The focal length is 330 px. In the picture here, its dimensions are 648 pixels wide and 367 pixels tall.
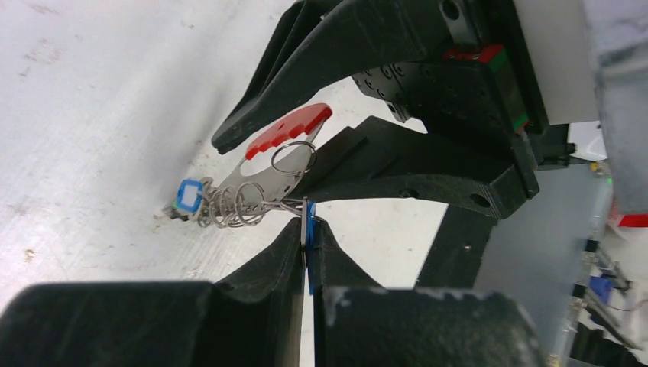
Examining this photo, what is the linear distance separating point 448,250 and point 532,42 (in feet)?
1.580

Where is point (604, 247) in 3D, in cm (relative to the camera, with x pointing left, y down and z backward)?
(-71.4, 15.0, -82.4)

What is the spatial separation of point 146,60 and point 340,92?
212mm

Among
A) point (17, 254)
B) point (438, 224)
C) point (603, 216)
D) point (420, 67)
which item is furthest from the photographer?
point (603, 216)

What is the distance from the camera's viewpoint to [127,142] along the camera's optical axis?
289mm

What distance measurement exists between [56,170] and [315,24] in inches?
9.89

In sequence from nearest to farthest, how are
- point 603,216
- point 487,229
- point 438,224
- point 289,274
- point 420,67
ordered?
point 289,274 < point 420,67 < point 438,224 < point 487,229 < point 603,216

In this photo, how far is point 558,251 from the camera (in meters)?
0.729

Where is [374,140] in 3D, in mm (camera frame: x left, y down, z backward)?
(-27, -24, -167)

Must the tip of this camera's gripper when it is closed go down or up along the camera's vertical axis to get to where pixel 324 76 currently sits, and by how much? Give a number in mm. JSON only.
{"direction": "up", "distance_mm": 56}

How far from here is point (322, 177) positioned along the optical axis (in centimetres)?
16.7

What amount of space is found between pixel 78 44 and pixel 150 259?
19.1 centimetres

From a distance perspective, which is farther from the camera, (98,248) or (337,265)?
(98,248)

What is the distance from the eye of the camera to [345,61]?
0.351 ft

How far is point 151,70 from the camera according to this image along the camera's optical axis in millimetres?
296

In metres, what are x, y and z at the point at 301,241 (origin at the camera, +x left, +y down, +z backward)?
(0.007, 0.019, -0.118)

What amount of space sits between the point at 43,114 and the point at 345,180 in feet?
0.846

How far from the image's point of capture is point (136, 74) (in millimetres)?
290

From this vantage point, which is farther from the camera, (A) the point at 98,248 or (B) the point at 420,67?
(A) the point at 98,248

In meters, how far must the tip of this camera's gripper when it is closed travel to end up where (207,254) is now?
0.217

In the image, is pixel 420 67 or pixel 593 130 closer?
pixel 420 67

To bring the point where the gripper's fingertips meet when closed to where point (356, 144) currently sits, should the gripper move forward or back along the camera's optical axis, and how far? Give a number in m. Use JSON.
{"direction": "forward", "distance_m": 0.021}

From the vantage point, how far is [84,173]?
0.273 meters

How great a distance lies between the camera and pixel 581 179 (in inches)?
30.47

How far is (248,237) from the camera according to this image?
35.2 centimetres

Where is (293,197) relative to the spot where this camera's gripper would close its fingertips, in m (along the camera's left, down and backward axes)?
(0.009, -0.012, -0.018)

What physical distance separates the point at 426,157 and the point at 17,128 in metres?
0.301
